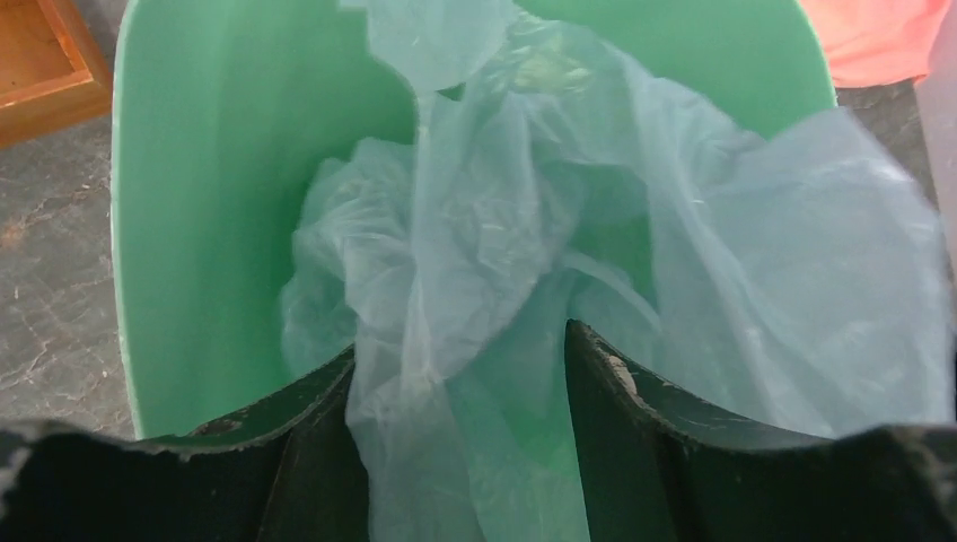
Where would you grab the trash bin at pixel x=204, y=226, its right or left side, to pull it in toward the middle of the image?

Right

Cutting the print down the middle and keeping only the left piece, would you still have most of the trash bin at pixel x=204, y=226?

Yes

